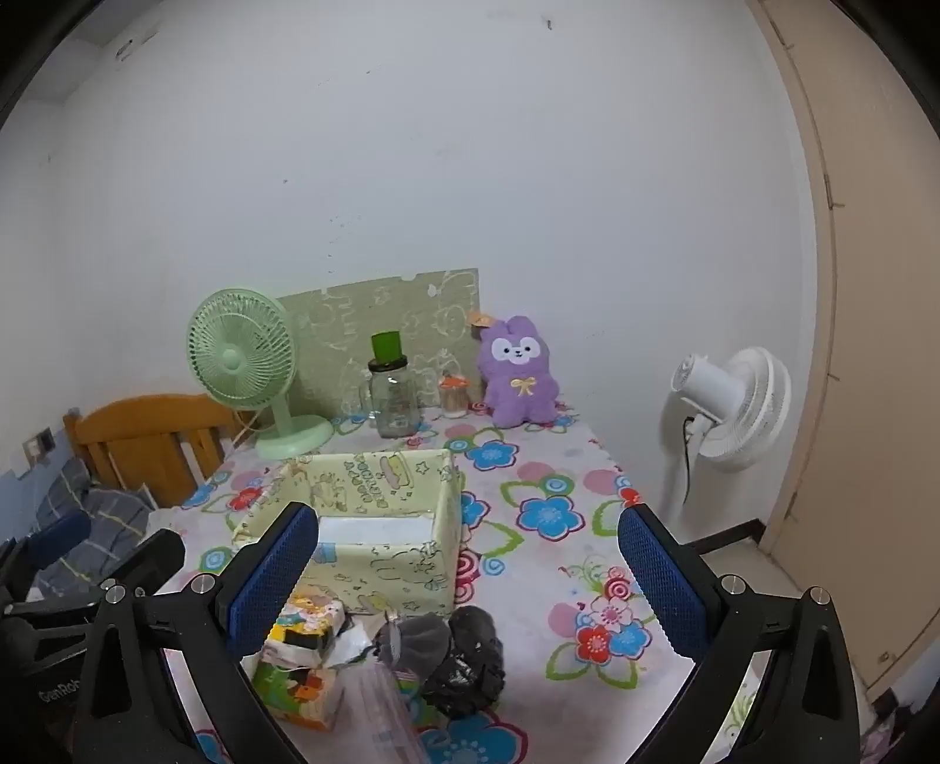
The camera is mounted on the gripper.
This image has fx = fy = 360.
State whether the purple plush toy lies to the right or left of the white fan at <742, 401> as seen in the image.
left
Consider the green lid. Is the white fan at <742, 401> to its right or its left in the image?
right
right or left: where does the purple plush toy have to go to get to the green desk fan at <239, 341>?
left
Does the purple plush toy have a width above 2.1 inches?
Yes
